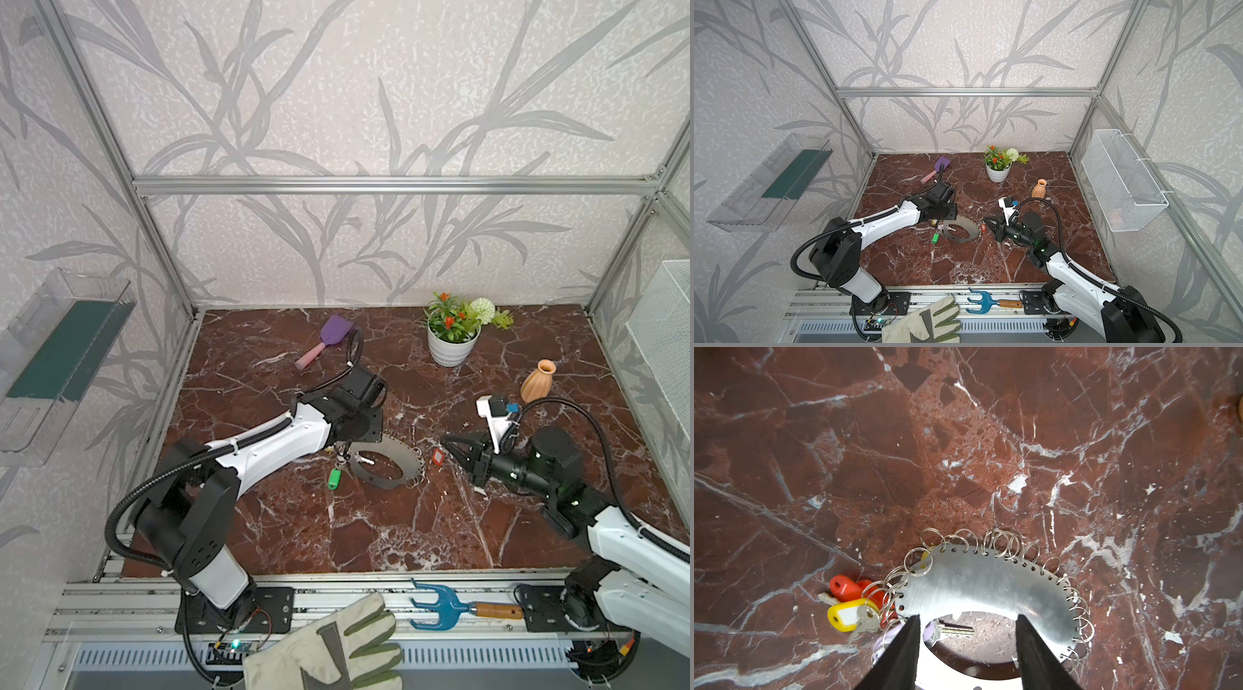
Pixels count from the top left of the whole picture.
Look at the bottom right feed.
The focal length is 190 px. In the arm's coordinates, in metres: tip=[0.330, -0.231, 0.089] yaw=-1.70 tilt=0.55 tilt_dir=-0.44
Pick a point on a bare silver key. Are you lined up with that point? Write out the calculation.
Bare silver key: at (952, 632)
Spot straight below the gripper: (949, 587)
Error right in the image ≈ 0.003 m
Error up in the image ≈ -0.039 m
Image right, in the arm's axes = (cos(yaw), sin(yaw)) = (cos(-1.70), sin(-1.70)) = (-0.129, -0.992)
Image up, in the arm's axes = (-sin(yaw), cos(yaw)) = (0.992, -0.129)
Move = error right × image right + error up × image up = 0.003 × (-0.129, -0.992) + (-0.039) × (0.992, -0.129) = (-0.039, 0.002) m
New position = tip + move = (0.330, -0.231) + (-0.039, 0.002) = (0.291, -0.229) m
Length of the move = √((-0.039)² + 0.002²) = 0.039 m
Lined up (within 0.02 m)? 0.039 ≥ 0.02, so no
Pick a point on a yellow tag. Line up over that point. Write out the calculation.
Yellow tag: at (845, 614)
Spot straight below the gripper: (949, 587)
Error right in the image ≈ -0.080 m
Error up in the image ≈ -0.015 m
Image right, in the arm's axes = (cos(yaw), sin(yaw)) = (cos(-1.70), sin(-1.70)) = (-0.129, -0.992)
Image up, in the arm's axes = (-sin(yaw), cos(yaw)) = (0.992, -0.129)
Move = error right × image right + error up × image up = -0.080 × (-0.129, -0.992) + (-0.015) × (0.992, -0.129) = (-0.005, 0.081) m
New position = tip + move = (0.330, -0.231) + (-0.005, 0.081) = (0.325, -0.150) m
Length of the move = √((-0.005)² + 0.081²) = 0.081 m
Lined up to begin with (within 0.02 m)? 0.081 ≥ 0.02, so no
